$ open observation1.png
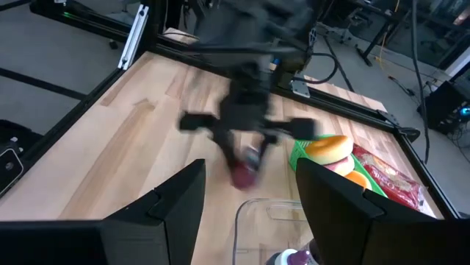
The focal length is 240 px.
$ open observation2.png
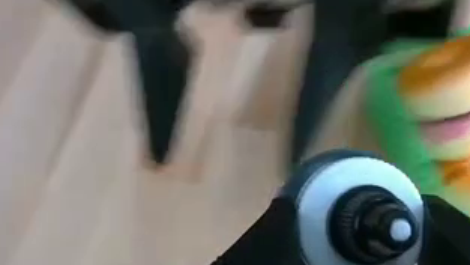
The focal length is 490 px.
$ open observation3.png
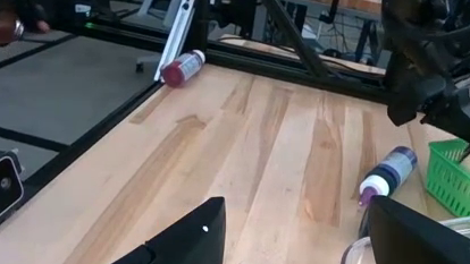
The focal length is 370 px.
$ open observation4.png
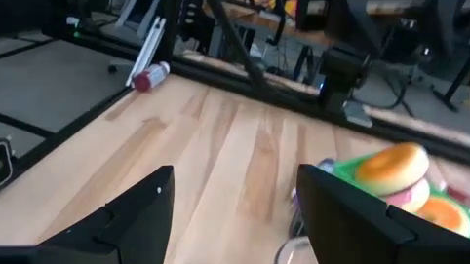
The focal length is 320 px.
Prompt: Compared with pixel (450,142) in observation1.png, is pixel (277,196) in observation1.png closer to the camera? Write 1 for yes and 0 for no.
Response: 1

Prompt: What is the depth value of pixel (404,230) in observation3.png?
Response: 78 millimetres

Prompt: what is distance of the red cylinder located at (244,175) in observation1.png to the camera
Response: 339 millimetres

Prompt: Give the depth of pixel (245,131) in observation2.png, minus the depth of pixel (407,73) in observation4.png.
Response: -4154 millimetres

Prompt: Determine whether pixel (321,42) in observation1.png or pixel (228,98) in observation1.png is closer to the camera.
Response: pixel (228,98) in observation1.png

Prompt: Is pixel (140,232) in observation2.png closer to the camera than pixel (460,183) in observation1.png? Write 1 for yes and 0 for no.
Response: 1

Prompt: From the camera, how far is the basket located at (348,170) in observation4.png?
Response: 412 millimetres

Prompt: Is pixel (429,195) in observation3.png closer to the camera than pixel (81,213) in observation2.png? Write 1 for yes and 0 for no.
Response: 0

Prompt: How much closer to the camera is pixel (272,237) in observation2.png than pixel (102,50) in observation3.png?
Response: 2842 millimetres

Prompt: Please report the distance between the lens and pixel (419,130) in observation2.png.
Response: 292 millimetres

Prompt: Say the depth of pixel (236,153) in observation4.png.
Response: 471 millimetres

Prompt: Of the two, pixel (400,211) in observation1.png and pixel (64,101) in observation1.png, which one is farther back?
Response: pixel (64,101) in observation1.png

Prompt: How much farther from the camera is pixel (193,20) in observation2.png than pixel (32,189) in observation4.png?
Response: 72 millimetres

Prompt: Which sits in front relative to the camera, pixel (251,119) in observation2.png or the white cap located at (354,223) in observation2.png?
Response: the white cap located at (354,223) in observation2.png

